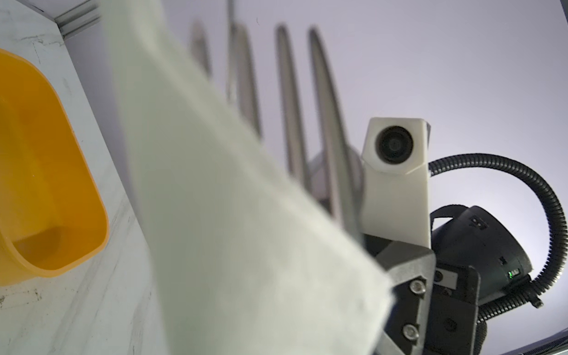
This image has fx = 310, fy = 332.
The distance between the lens and point x=103, y=282 is 446 millimetres.
Point x=87, y=109 appears at a camera distance of 579 millimetres.
Of the two, point x=442, y=306 and point x=25, y=117, the farther is point x=25, y=117.
Going straight from point x=25, y=117 to point x=49, y=20 covers 292 millimetres.
From the lens, point x=102, y=334 is about 407 millimetres away.
The camera's distance to point x=49, y=20 comes out to 556 millimetres.
